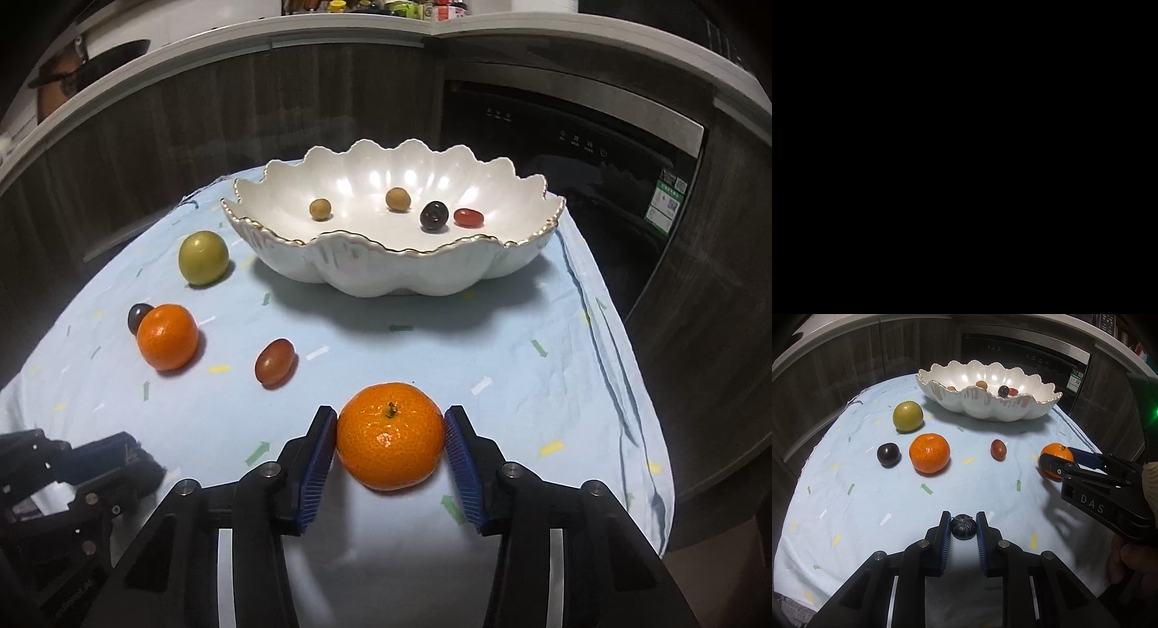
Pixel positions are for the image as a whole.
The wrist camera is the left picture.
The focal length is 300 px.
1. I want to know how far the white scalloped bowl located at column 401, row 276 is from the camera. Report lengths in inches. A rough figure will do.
6 inches
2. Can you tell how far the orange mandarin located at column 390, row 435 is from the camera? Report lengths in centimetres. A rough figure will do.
10 centimetres
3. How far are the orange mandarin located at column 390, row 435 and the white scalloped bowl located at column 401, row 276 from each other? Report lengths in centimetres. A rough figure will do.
8 centimetres
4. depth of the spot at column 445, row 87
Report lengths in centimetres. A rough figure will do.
53 centimetres
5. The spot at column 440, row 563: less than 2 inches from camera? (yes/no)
no
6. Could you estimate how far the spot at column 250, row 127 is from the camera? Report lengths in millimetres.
486 millimetres
